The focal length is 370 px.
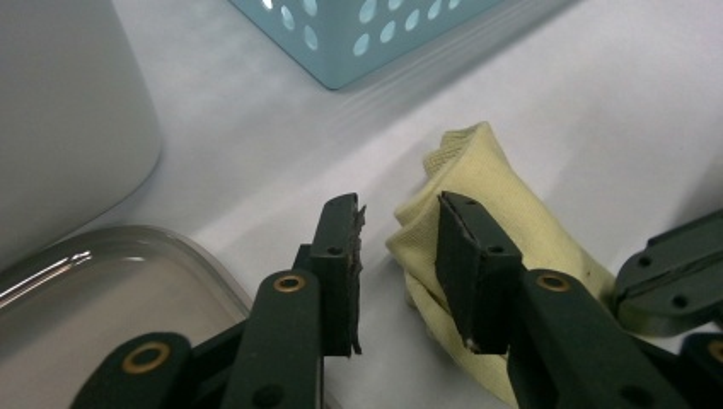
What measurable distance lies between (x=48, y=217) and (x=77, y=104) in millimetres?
36

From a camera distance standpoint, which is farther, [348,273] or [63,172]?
[63,172]

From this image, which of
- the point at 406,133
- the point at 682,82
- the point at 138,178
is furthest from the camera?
the point at 682,82

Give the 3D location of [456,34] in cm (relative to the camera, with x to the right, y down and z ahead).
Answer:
(4.9, -8.9, 19.4)

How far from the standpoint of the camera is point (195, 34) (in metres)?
0.170

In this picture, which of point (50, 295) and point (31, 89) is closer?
point (31, 89)

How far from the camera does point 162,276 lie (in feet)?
0.372

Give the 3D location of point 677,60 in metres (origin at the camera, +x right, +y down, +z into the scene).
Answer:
(0.180, -0.083, 0.210)

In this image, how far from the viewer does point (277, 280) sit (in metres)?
0.071

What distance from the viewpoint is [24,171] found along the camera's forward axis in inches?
3.49

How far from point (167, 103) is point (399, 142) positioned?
0.314ft

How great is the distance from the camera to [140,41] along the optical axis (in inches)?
6.45

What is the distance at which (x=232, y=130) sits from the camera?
0.147 meters

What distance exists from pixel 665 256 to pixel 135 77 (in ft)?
0.509

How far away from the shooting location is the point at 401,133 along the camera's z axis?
157mm

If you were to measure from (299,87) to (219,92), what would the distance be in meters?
0.034

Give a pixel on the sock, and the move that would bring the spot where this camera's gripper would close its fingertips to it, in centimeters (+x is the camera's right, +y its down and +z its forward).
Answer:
[502, 195], offset (2.6, -1.0, -1.8)

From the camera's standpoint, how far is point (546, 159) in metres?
0.162
